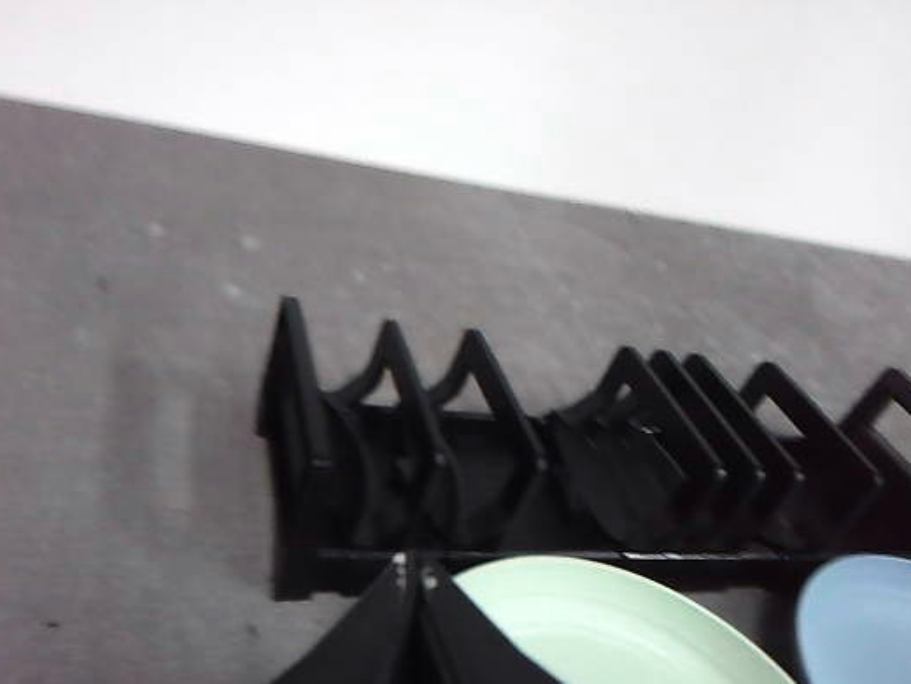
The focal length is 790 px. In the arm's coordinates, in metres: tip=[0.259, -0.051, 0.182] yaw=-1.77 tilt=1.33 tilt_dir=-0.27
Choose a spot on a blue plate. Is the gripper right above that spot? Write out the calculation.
Blue plate: pixel (878, 614)
Going straight down, the gripper lands: below the picture
Error right in the picture ≈ 0.301 m
Error up in the picture ≈ 0.211 m
Picture right, in the arm's axes = (cos(yaw), sin(yaw)) = (cos(-1.77), sin(-1.77)) = (-0.198, -0.980)
Picture up, in the arm's axes = (-sin(yaw), cos(yaw)) = (0.980, -0.198)
Move = error right · picture right + error up · picture up = 0.301 · (-0.198, -0.980) + 0.211 · (0.980, -0.198) = (0.147, -0.337) m
Goal = tip + move = (0.259, -0.051) + (0.147, -0.337) = (0.406, -0.388) m
Length of the move = √(0.147² + (-0.337)²) = 0.368 m
Lined up (within 0.02 m)? 0.368 ≥ 0.02, so no
